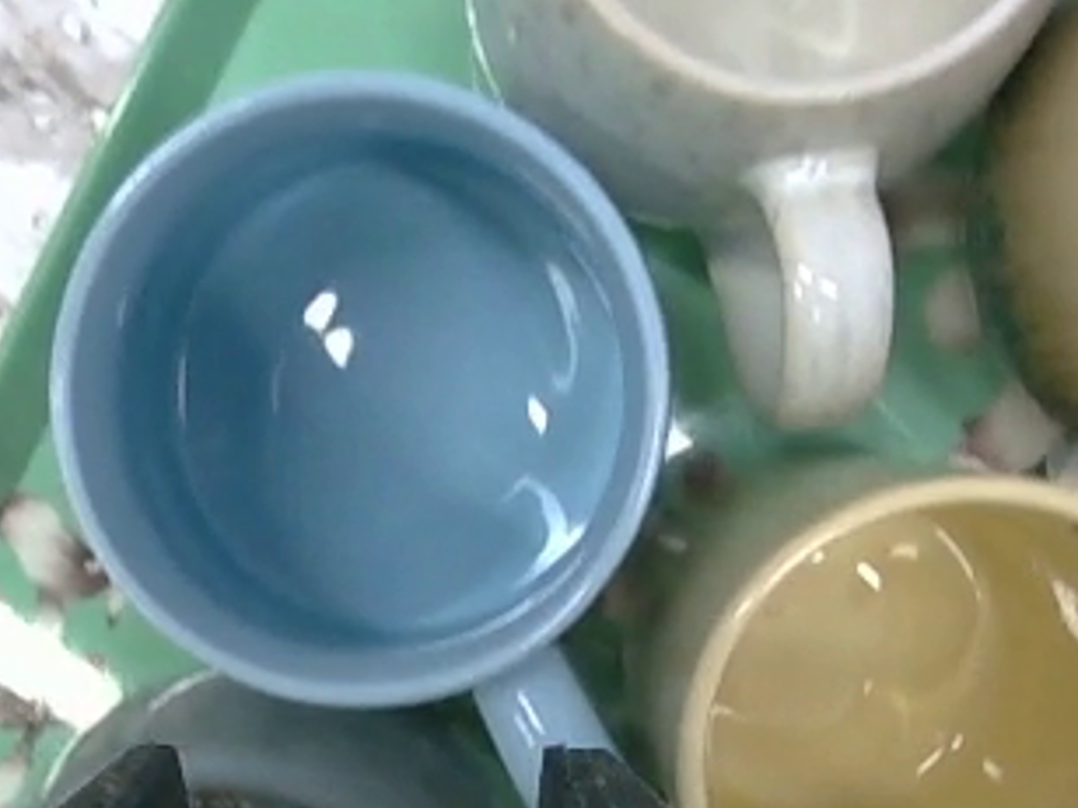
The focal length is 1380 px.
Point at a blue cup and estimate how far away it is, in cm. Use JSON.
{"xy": [358, 365], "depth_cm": 27.8}
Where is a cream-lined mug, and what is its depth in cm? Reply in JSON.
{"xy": [957, 701], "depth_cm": 27.8}
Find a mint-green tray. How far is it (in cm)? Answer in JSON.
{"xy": [1, 645], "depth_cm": 29.7}
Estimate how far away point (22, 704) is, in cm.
29.9
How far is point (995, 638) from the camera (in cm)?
27.1
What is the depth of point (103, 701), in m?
0.297
